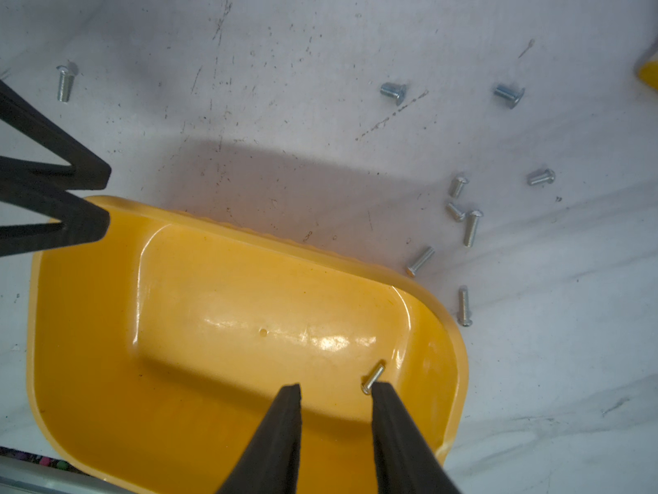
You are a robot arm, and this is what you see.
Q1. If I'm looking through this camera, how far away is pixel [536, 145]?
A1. 176 millimetres

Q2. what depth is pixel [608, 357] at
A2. 190 millimetres

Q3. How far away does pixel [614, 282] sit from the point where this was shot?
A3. 182 millimetres

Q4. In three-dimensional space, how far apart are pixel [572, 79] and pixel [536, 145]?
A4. 40 millimetres

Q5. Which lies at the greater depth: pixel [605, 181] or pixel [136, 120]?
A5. Pixel [136, 120]

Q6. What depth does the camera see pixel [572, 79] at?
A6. 168 millimetres

